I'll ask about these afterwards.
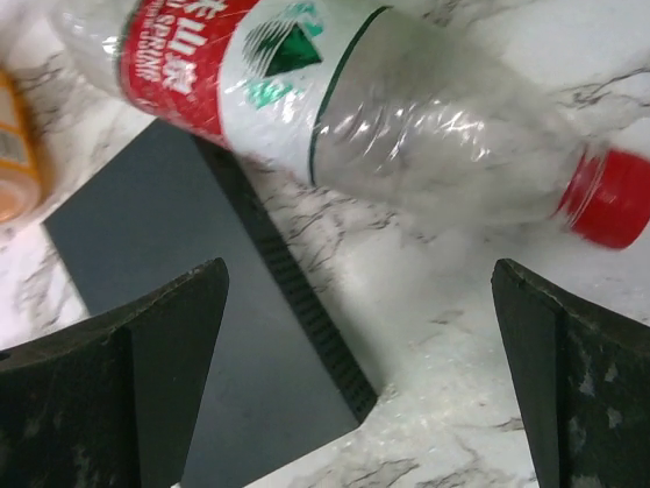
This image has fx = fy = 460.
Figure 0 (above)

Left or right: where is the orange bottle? left
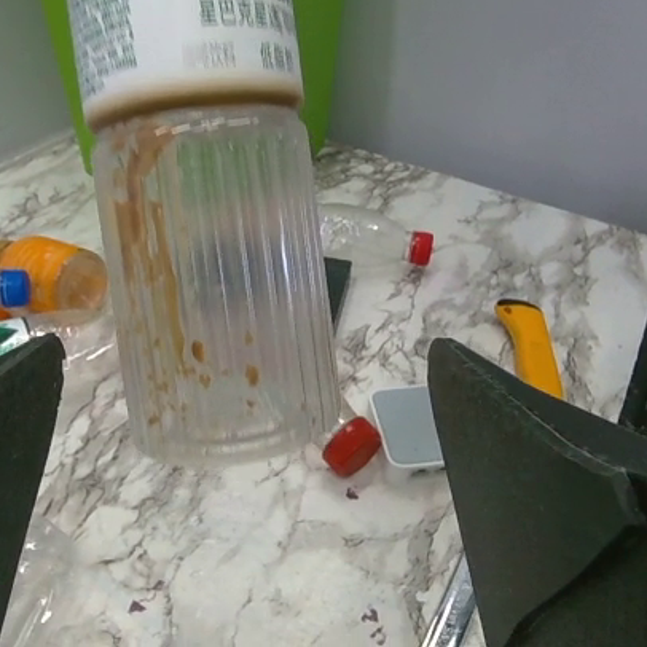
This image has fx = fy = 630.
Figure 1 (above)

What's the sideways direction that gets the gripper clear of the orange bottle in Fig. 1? right
